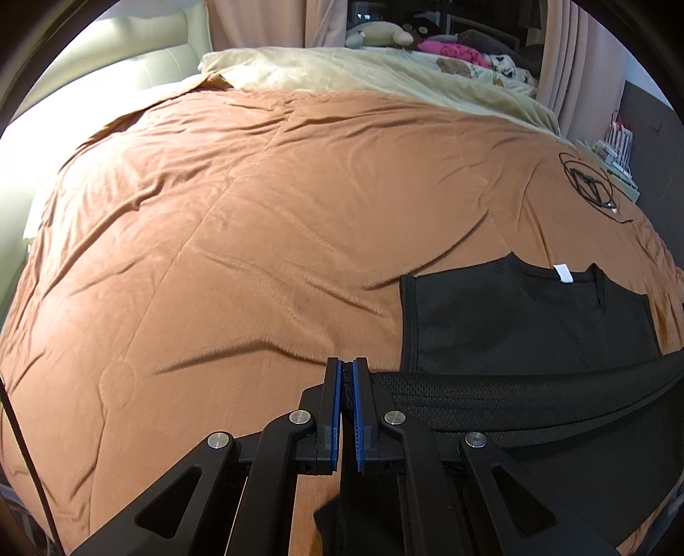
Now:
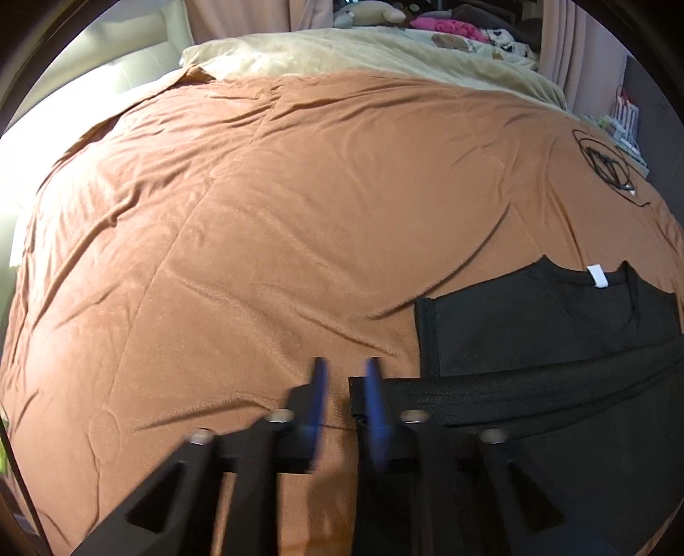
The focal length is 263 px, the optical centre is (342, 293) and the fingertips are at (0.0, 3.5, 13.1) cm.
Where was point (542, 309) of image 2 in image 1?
[507, 291]
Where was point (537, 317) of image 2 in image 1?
[502, 296]
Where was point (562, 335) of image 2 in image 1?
[525, 312]
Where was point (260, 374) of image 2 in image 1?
[275, 326]
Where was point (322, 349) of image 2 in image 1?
[326, 307]
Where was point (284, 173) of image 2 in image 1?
[297, 178]
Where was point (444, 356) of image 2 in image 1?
[423, 318]
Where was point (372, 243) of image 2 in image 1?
[369, 235]
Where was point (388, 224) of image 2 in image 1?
[382, 222]
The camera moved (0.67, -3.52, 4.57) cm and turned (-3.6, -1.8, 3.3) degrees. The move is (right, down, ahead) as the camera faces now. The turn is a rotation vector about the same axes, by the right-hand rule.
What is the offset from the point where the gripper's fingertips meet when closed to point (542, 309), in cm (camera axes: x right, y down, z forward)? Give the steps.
Match in image 1: (507, 291)
Lens distortion: too large to triangulate
Depth ≈ 15.3 cm
Right of the camera ≈ 14.9 cm
Down from the camera ≈ 1.2 cm
From the fingertips = (right, down, depth) − fingertips = (14.9, 1.2, 15.3) − (0.0, 3.5, 13.1) = (14.9, -2.3, 2.2) cm
Between the fingers? no
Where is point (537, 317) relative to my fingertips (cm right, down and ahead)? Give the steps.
Match in image 1: (502, 296)
Lens distortion: too large to triangulate
Depth ≈ 15.0 cm
Right of the camera ≈ 14.0 cm
Down from the camera ≈ 1.7 cm
From the fingertips = (right, down, depth) − fingertips = (14.0, 1.7, 15.0) − (0.0, 3.5, 13.1) = (14.0, -1.8, 1.9) cm
Between the fingers? no
